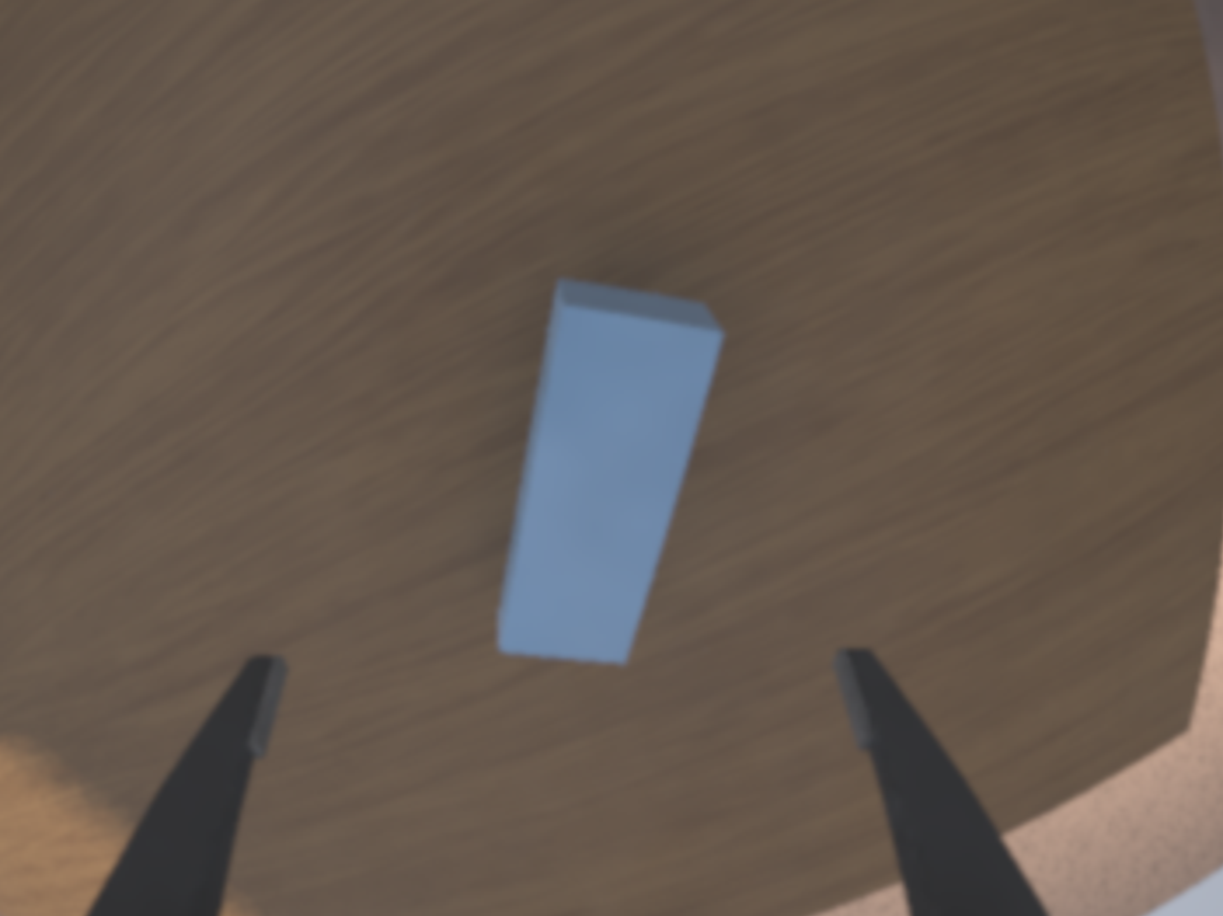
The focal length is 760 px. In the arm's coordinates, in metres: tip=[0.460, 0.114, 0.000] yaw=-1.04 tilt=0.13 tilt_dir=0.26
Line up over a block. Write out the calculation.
Block: at (604, 468)
Where the gripper would land: (550, 492)
Error right in the picture ≈ 0.013 m
Error up in the picture ≈ 0.007 m
Picture right, in the arm's axes = (cos(yaw), sin(yaw)) = (cos(-1.04), sin(-1.04)) = (0.506, -0.862)
Picture up, in the arm's axes = (-sin(yaw), cos(yaw)) = (0.862, 0.506)
Move = error right · picture right + error up · picture up = 0.013 · (0.506, -0.862) + 0.007 · (0.862, 0.506) = (0.013, -0.008) m
New position = tip + move = (0.460, 0.114) + (0.013, -0.008) = (0.473, 0.106) m
Distance to move = √(0.013² + (-0.008)²) = 0.015 m
Already lined up (within 0.02 m)? 0.015 < 0.02, so yes
